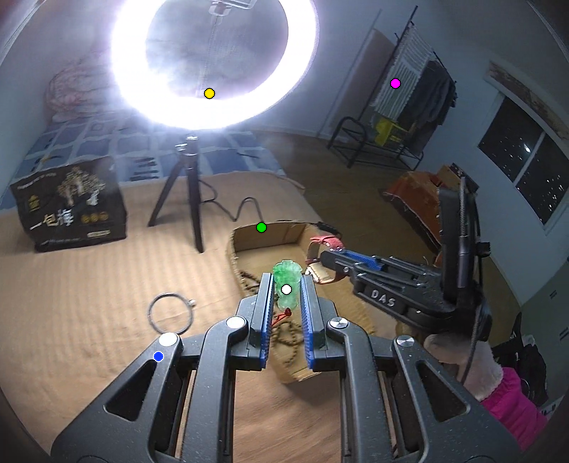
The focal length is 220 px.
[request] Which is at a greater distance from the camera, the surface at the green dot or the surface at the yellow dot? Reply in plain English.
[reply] I think the surface at the green dot.
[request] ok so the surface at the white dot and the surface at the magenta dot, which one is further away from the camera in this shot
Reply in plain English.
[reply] The surface at the magenta dot, it's more distant.
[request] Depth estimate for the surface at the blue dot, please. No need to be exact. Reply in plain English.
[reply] 54 mm or so.
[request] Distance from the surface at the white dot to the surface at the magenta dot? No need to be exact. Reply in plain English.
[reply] Just about 2051 mm.
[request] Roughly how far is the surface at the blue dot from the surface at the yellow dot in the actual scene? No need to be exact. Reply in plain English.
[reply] Roughly 291 mm.
